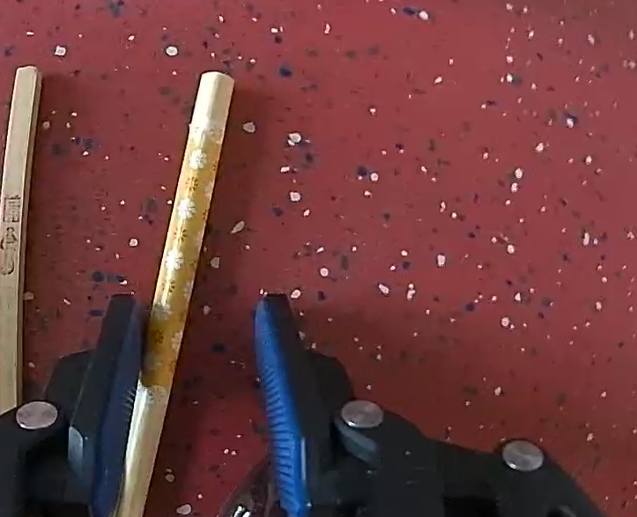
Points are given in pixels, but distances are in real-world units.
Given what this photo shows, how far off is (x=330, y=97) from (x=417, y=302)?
0.059m

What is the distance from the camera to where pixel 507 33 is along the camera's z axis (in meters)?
0.159

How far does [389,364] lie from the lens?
0.140m

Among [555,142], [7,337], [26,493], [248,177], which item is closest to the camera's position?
[26,493]

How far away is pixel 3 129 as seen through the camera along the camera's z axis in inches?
4.82

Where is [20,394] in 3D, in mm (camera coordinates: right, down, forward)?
(-71, 36, 118)

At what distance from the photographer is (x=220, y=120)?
0.425 ft

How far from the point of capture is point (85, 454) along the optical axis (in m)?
0.069

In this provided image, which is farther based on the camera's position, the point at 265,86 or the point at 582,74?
the point at 582,74

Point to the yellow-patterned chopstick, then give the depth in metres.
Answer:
(188, 206), 0.125 metres

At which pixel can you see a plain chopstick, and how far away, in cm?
(13, 229), 11.7 cm

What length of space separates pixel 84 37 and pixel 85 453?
112mm

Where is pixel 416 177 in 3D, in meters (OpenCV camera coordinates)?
(0.027, -0.021, 0.146)

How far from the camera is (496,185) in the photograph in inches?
5.97

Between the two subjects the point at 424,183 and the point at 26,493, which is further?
the point at 424,183

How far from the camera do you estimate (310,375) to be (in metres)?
0.094

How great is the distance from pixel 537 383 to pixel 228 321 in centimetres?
9.2

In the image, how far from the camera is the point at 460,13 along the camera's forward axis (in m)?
0.156

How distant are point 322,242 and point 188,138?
0.043 meters
